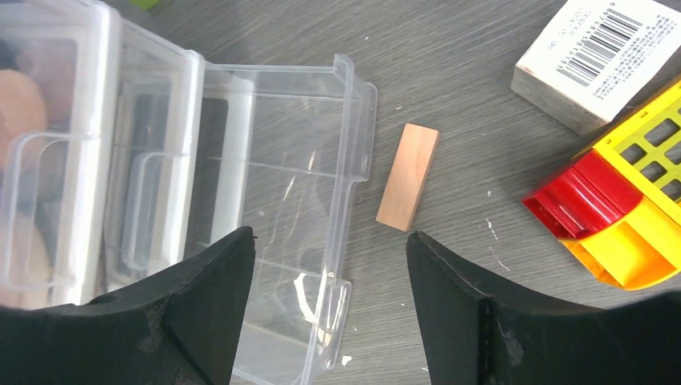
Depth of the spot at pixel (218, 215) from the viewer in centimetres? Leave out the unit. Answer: 32.8
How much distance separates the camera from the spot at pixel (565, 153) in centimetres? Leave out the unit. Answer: 22.3
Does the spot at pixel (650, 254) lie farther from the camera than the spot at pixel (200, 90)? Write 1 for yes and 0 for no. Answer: 0
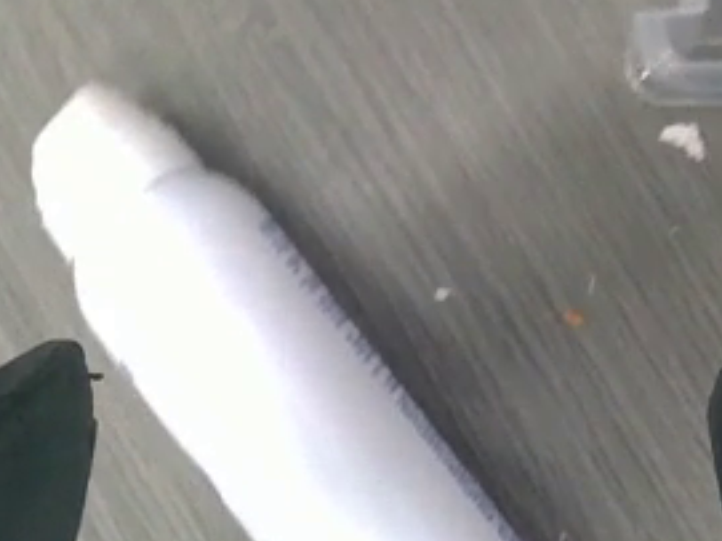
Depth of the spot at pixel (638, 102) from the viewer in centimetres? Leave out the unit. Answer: 24.8
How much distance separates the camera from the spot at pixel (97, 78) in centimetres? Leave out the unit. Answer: 27.1
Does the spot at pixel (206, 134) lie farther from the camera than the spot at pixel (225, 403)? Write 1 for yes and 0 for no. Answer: 1
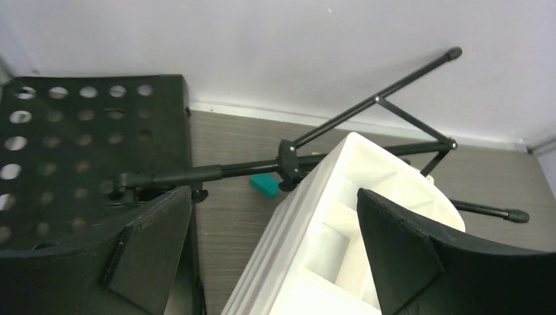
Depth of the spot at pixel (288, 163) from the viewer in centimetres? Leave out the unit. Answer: 40.1
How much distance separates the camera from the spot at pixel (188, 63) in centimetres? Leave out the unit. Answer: 46.5
